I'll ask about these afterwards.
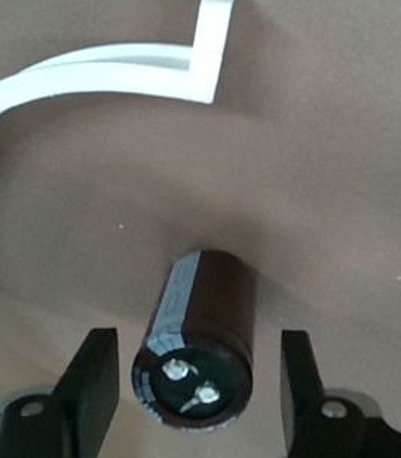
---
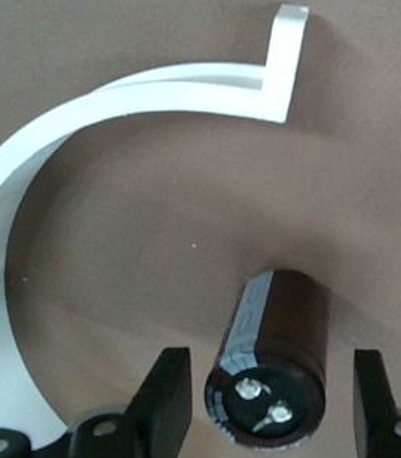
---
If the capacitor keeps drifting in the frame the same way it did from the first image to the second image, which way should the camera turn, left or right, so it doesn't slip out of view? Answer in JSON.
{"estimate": "right"}
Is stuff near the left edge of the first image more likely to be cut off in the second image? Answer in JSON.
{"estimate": "no"}
